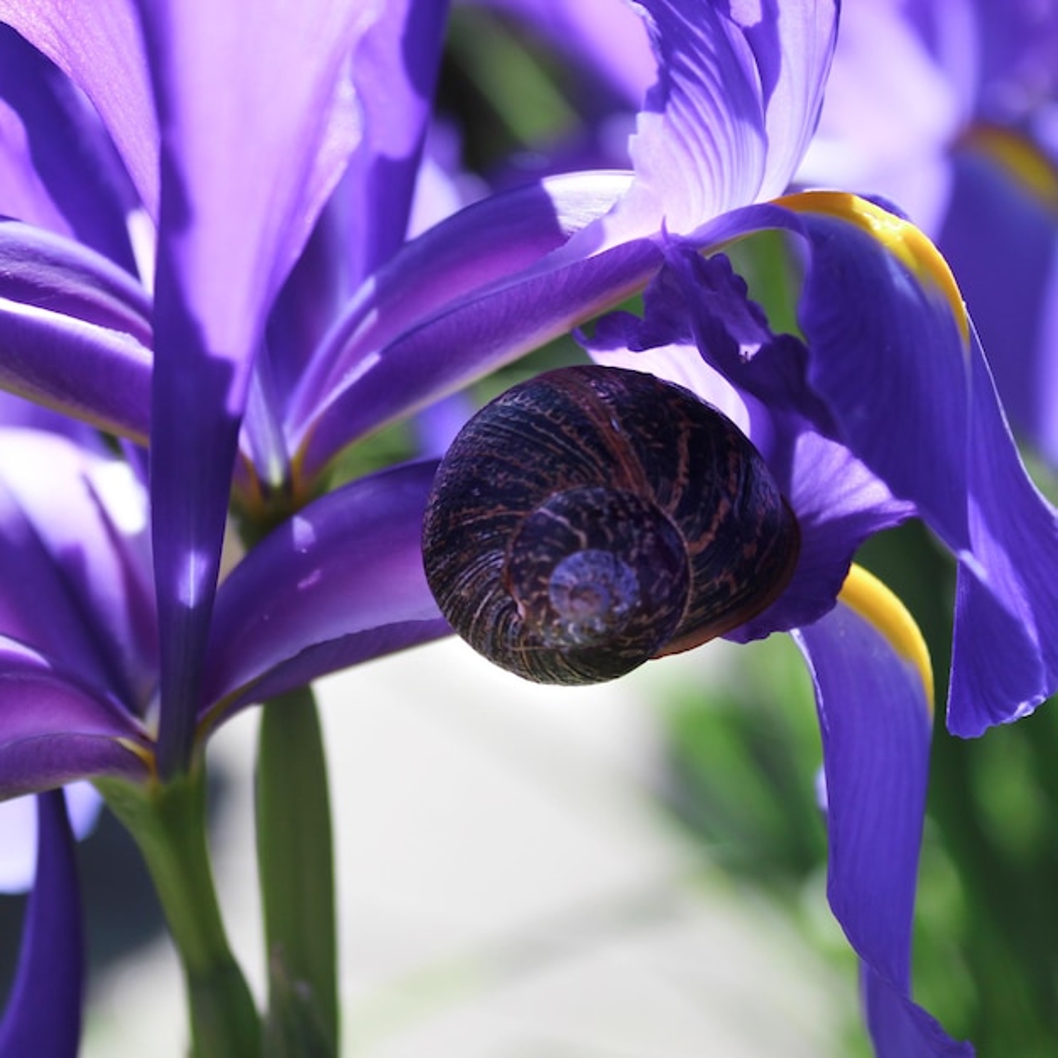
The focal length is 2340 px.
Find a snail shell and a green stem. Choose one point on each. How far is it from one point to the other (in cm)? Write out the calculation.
Snail shell: pixel (602, 524), depth: about 16.6 cm
Green stem: pixel (298, 878), depth: about 20.1 cm
Difference across the image: about 3.9 cm
Depth difference = 20.1 - 16.6 = 3.5 cm
Straight-line distance = sqrt(difference across the image^2 + depth difference^2) = sqrt(3.9^2 + 3.5^2) = 5.2 cm
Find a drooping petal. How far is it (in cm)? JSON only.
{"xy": [876, 815], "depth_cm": 18.5}
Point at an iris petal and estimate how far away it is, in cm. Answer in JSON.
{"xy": [477, 338], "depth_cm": 19.2}
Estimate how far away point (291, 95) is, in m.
0.177
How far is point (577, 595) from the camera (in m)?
0.165
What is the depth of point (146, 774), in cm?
19.5
